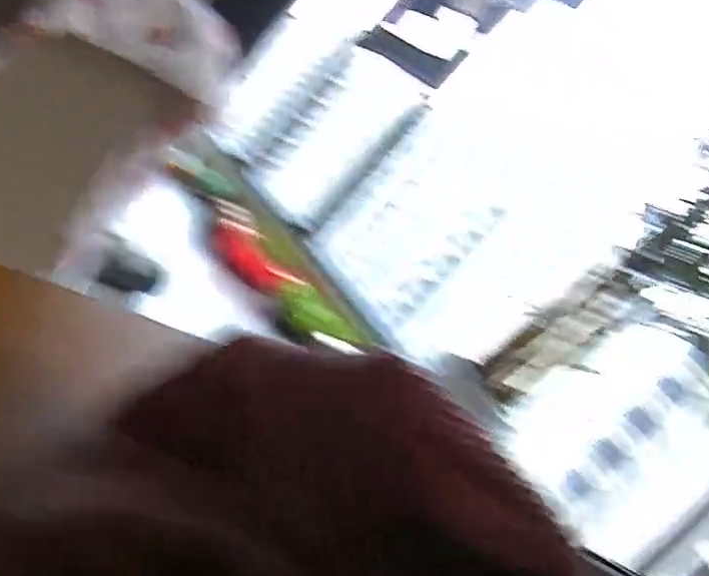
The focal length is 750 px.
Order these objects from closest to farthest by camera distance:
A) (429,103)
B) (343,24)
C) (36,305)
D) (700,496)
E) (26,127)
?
(36,305) → (26,127) → (700,496) → (429,103) → (343,24)

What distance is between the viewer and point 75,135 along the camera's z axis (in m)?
0.821

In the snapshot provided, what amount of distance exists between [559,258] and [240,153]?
1.965 meters

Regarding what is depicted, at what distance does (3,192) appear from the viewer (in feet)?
2.655

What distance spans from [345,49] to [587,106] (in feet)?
4.781

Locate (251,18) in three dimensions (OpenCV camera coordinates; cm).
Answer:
(-18.0, -53.6, 140.7)

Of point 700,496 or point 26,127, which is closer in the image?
point 26,127

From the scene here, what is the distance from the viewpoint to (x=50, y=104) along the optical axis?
0.773 metres

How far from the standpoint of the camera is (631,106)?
2.451 m

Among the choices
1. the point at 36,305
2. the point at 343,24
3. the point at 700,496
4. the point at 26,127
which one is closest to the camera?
the point at 36,305

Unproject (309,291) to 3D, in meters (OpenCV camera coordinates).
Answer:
(-0.173, 0.012, 2.938)

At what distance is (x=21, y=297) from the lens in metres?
0.320

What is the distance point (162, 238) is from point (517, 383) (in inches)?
52.49

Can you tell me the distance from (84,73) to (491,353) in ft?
5.424

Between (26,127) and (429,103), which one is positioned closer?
(26,127)

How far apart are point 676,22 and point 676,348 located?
3.748ft

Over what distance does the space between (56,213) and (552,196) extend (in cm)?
210.9

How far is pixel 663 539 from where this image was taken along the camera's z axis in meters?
2.024

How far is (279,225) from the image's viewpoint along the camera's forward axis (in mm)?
3411

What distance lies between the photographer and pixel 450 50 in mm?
3187

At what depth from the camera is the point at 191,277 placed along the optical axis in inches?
98.27

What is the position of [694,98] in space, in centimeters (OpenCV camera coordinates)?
(113.8, -66.1, 226.1)

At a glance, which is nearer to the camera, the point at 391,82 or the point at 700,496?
the point at 700,496
